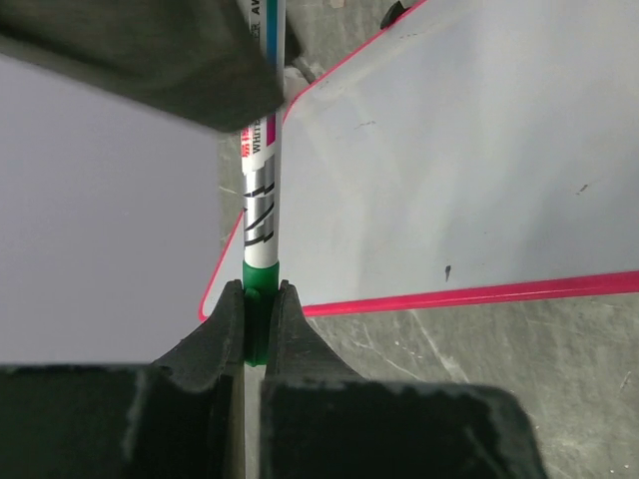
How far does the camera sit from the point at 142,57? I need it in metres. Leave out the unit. 0.062
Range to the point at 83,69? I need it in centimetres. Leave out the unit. 6.2
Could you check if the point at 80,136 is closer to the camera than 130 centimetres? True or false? True.
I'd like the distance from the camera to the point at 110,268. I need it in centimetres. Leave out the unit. 63.1
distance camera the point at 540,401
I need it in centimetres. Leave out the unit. 34.4
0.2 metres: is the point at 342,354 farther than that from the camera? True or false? True.
